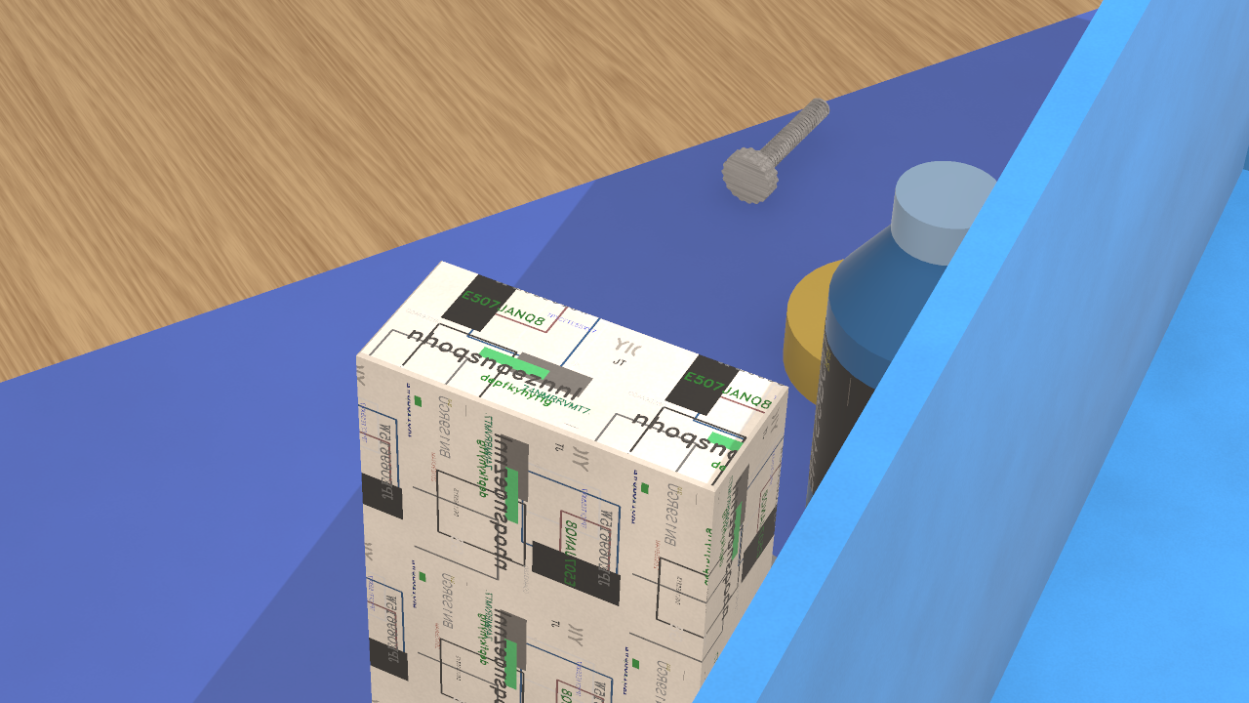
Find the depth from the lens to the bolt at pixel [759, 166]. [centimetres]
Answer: Roughly 91.9 centimeters.
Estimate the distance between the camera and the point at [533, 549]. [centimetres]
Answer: The point at [533, 549] sits about 60.8 centimeters away.
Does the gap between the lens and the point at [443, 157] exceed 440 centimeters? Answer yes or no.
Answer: no
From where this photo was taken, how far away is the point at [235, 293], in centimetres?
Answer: 215.3 centimeters or so.
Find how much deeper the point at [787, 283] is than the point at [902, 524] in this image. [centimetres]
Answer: Depth difference is 34.9 centimeters.
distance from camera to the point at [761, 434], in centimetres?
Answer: That's 58.6 centimeters.
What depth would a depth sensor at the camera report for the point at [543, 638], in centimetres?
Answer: That's 62.5 centimeters.
